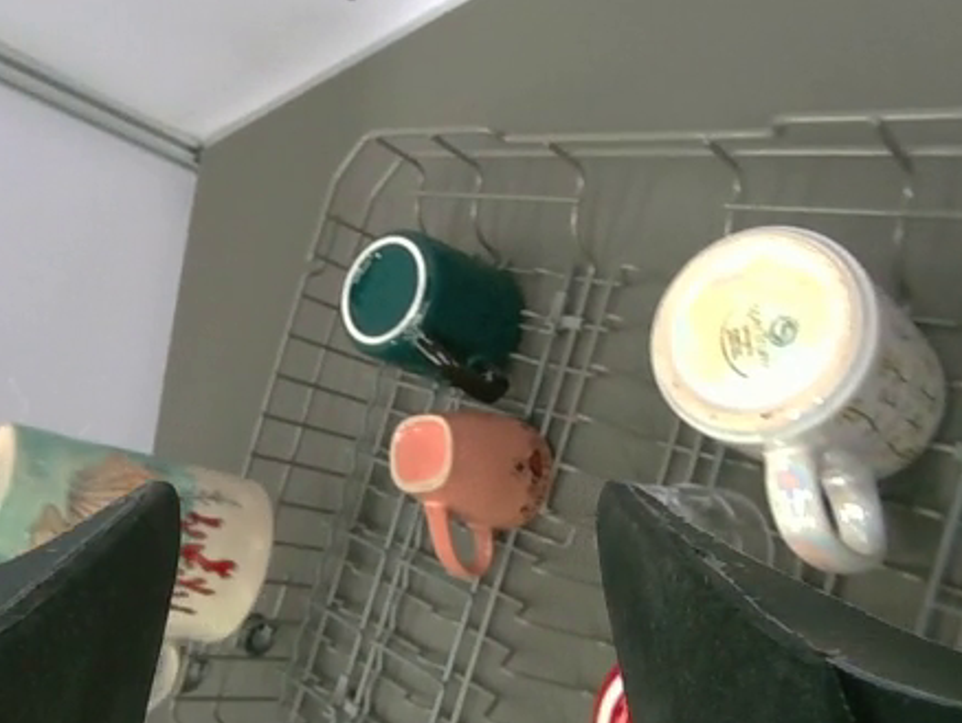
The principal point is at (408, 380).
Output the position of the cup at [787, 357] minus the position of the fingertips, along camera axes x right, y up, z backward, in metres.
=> (0.143, 0.029, -0.166)
